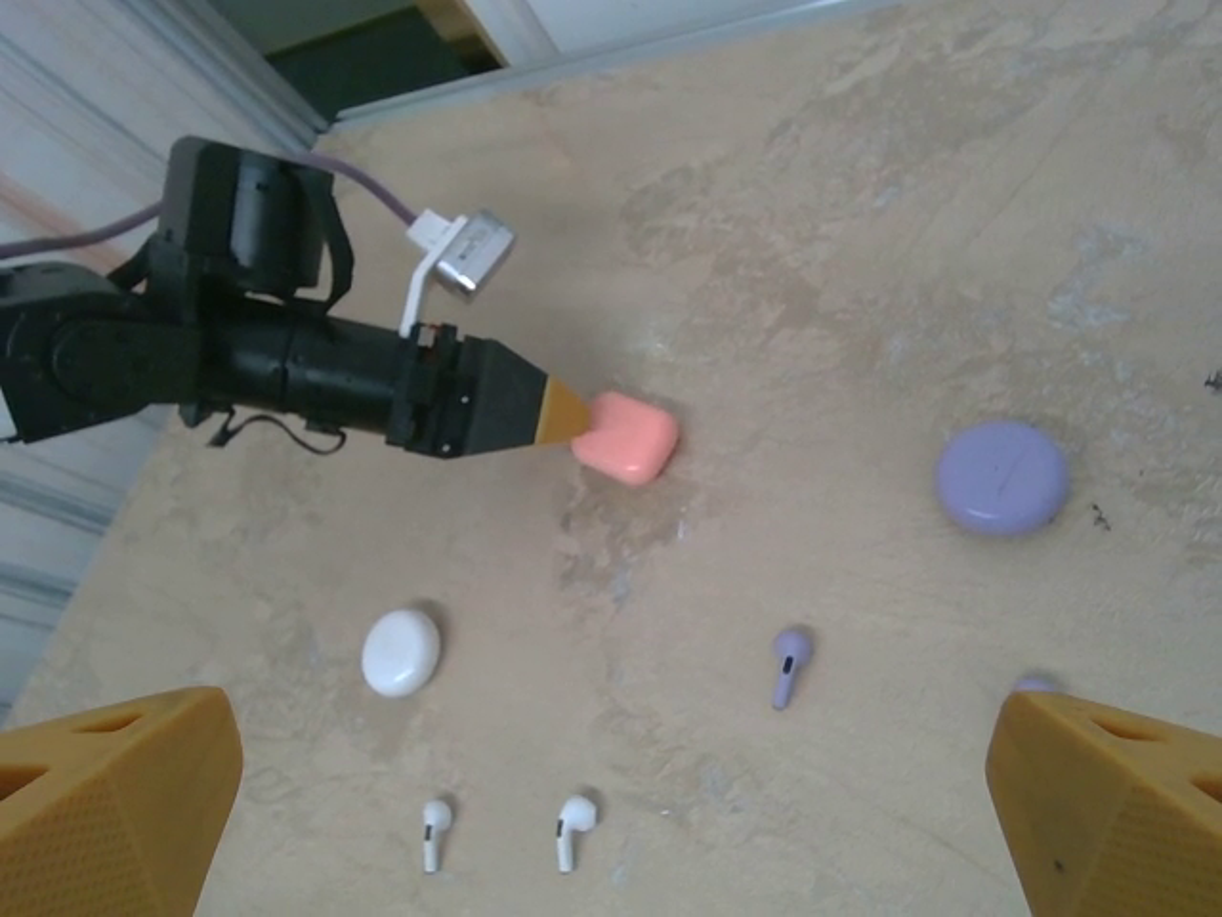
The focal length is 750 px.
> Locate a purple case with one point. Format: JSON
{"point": [1003, 476]}
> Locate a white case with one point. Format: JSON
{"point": [403, 652]}
